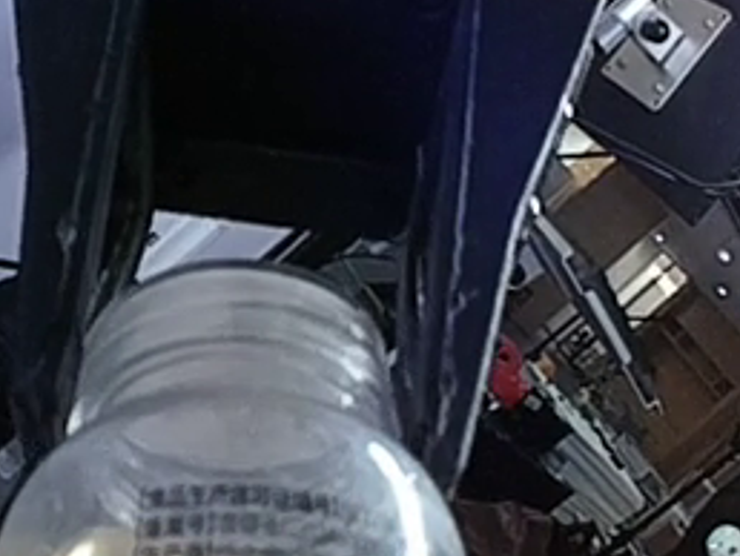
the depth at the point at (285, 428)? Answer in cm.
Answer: Roughly 9.7 centimeters.
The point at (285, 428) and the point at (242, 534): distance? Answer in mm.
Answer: 16 millimeters or so.
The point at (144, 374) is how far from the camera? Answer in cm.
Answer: 10.4 centimeters or so.
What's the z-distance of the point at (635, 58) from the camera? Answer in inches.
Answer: It's about 34.7 inches away.
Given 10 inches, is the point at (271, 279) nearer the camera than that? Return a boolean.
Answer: true
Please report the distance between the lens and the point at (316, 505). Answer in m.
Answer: Estimated at 0.089 meters.
